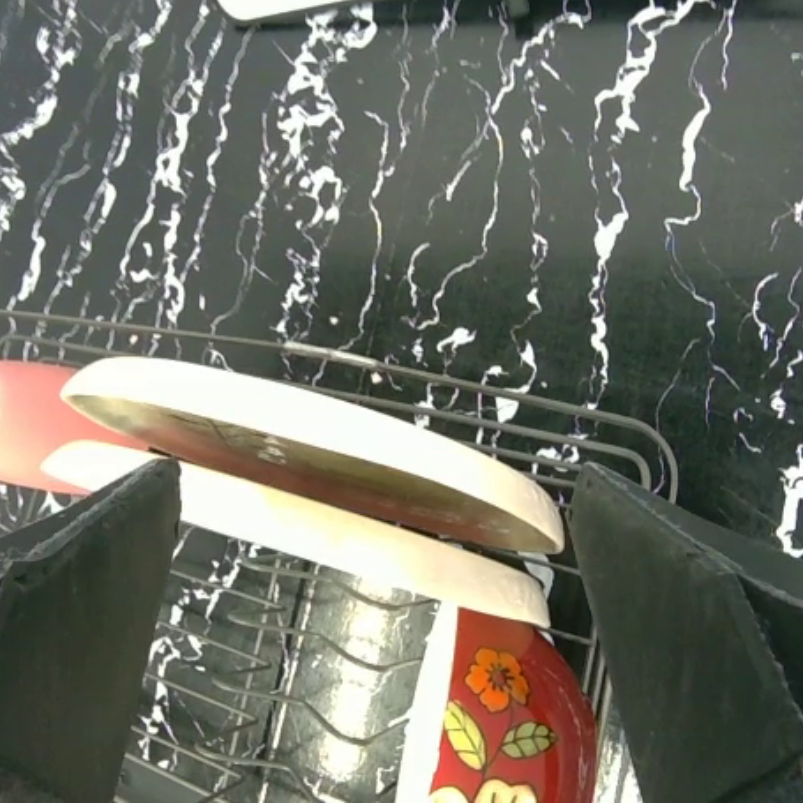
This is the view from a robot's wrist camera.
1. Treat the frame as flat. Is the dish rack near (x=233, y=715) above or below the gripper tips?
below
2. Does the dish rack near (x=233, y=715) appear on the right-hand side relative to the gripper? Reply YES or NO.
NO
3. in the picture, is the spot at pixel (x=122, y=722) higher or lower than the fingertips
lower
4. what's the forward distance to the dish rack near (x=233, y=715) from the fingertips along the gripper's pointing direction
3.1 cm
